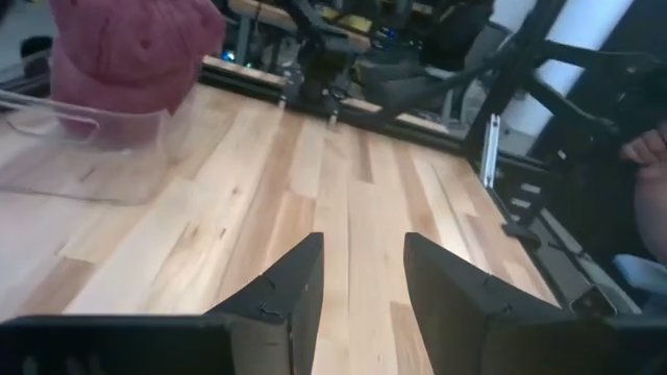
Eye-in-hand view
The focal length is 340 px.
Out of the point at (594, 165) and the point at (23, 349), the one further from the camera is the point at (594, 165).
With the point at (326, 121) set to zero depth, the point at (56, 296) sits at -44.1 cm.
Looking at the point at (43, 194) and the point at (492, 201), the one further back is the point at (492, 201).
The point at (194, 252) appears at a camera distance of 32.4 cm.
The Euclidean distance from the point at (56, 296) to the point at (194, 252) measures 10.5 cm.
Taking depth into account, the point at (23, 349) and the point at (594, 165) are 92.8 cm apart.
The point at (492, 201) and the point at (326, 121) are 35.2 cm apart.
